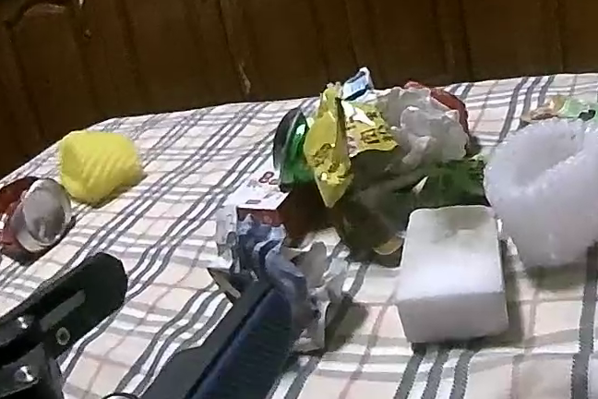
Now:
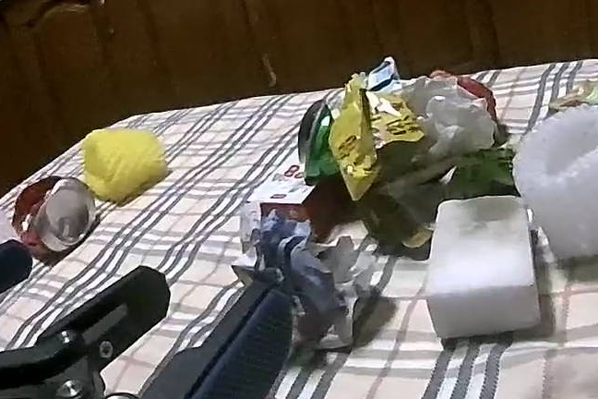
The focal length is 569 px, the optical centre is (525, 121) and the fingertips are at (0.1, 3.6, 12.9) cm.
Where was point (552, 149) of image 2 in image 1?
[522, 160]
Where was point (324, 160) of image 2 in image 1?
[299, 167]
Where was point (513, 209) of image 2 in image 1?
[483, 218]
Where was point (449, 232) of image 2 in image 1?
[421, 240]
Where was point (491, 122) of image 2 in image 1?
[463, 133]
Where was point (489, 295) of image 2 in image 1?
[459, 302]
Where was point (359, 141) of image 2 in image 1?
[334, 149]
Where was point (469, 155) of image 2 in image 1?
[441, 165]
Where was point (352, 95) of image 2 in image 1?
[327, 104]
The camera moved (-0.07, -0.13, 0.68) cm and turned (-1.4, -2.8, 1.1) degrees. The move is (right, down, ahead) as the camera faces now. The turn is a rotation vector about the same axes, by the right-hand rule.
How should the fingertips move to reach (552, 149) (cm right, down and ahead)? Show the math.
In image 1: (522, 160)
Lens distortion: small
With the camera's turn undone = (522, 160) rotated by (1.4, 2.8, -1.1) degrees = (550, 146)
Disparity in y = 146 - 149 = -3 px, too small to triangulate
Depth ≈ 29.5 cm
Right of the camera = (x - centre x) · depth / focal length = (552 - 525) · 29.5 / 569 = 1.4 cm
Down from the camera = (y - centre y) · depth / focal length = (149 - 121) · 29.5 / 569 = 1.5 cm
Offset = (right, down, depth) - fingertips = (1.4, 1.5, 29.5) - (0.1, 3.6, 12.9) = (1.3, -2.1, 16.6) cm
If I closed now, would that point be between the fingertips? no
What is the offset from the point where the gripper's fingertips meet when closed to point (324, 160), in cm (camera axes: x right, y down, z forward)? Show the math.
In image 1: (299, 167)
Lens distortion: too large to triangulate
Depth ≈ 34.4 cm
Right of the camera ≈ -12.7 cm
Down from the camera ≈ 2.5 cm
Offset = (right, down, depth) - fingertips = (-12.7, 2.5, 34.4) - (0.1, 3.6, 12.9) = (-12.8, -1.1, 21.5) cm
If I closed now, would that point be between the fingertips? no
